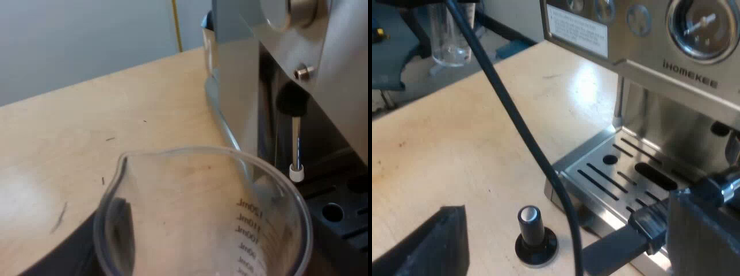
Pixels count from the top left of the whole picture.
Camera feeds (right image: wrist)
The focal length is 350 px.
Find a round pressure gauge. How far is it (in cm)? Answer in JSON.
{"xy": [702, 26], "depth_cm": 19.2}
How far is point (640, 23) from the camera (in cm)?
22.1
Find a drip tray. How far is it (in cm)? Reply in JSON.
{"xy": [602, 172], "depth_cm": 42.3}
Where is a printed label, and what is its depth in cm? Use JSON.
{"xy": [577, 29], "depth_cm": 27.2}
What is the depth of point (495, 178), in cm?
50.5
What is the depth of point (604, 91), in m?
0.639
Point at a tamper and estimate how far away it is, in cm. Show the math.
Position in the image: (536, 232)
Edge pixels: (515, 248), (547, 228)
Apparent size = √((547 - 515)² + (248 - 228)²) = 38 px
Physical size ≈ 4.4 cm
Depth = focal length · physical size / apparent size = 350 · 4.4 / 38 = 40.5 cm
